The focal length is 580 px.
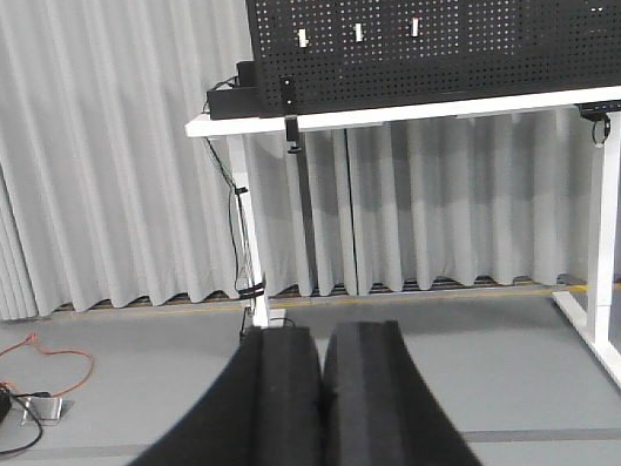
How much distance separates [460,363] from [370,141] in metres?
0.821

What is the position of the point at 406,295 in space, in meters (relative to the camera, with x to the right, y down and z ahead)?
(0.373, 0.241, 2.243)

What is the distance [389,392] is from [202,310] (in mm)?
2269

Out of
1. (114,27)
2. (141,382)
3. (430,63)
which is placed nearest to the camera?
(430,63)

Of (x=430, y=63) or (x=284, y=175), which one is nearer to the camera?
(x=430, y=63)

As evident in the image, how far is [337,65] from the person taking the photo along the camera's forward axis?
1337 millimetres

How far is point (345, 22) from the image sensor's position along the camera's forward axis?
130.6 cm

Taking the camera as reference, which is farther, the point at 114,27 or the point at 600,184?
the point at 114,27

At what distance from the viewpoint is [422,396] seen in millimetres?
92

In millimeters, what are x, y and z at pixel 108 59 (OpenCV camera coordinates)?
(-711, -613, 2051)

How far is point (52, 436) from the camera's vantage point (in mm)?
1659

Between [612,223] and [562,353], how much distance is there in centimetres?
43.6

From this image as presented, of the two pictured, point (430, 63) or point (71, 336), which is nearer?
point (430, 63)

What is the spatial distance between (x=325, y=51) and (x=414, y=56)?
0.676 feet

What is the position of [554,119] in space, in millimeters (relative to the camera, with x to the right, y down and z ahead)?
(855, -399, 2015)

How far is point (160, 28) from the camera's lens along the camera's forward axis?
204.9 centimetres

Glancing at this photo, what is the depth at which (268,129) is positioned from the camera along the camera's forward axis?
4.471 ft

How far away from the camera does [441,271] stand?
2288 millimetres

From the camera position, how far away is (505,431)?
4.915 feet

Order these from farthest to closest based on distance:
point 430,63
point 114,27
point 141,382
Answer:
1. point 114,27
2. point 141,382
3. point 430,63

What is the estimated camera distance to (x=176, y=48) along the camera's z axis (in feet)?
6.882

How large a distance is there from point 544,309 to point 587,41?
3.523ft

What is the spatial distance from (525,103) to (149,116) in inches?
54.18
